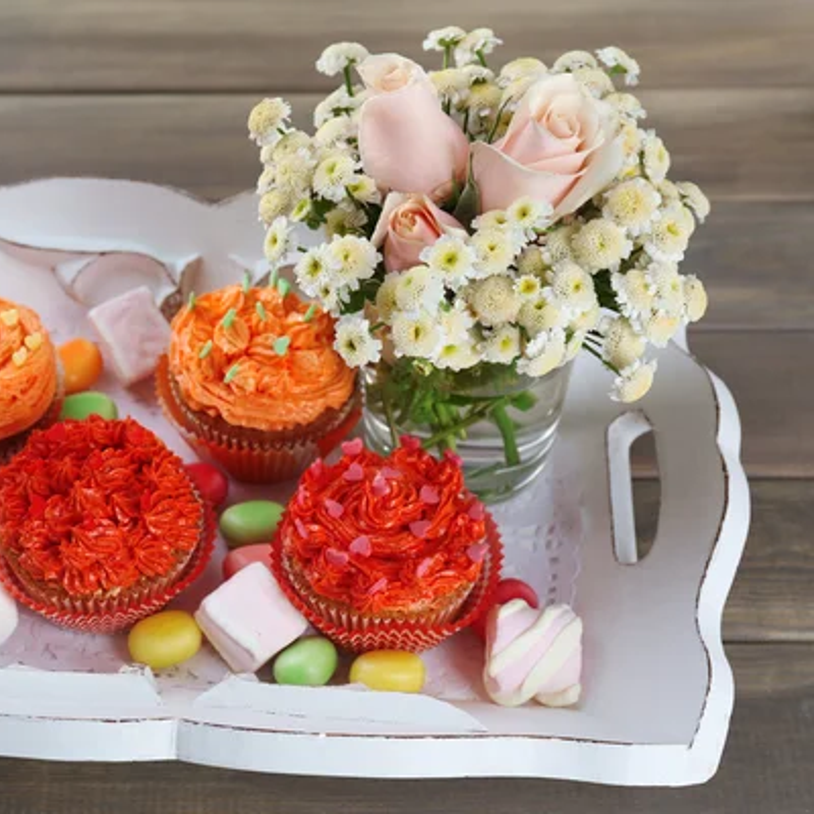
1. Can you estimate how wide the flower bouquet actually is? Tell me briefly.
The flower bouquet has a width of 14.4cm.
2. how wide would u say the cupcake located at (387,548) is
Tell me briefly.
The real width of the cupcake located at (387,548) is roughly 7.2cm.
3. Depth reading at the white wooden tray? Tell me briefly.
The camera sees the white wooden tray at a depth of 68.2cm.
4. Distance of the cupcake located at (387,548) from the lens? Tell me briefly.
Measured from the camera, the cupcake located at (387,548) is 68.4cm away.
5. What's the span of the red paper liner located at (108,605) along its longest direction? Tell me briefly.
The span of the red paper liner located at (108,605) along its longest direction is 6.5cm.
